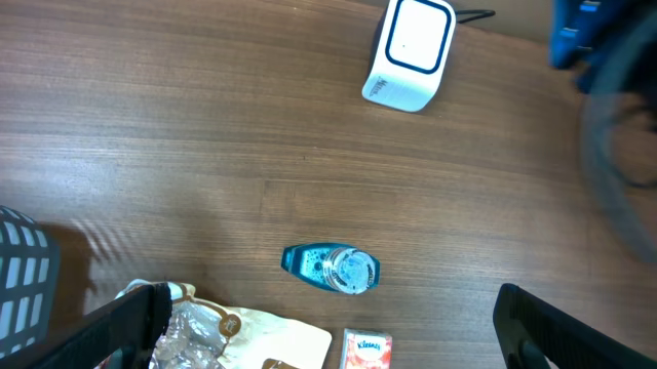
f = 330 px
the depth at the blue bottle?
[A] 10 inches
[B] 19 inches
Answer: A
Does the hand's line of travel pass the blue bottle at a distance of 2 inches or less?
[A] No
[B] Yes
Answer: A
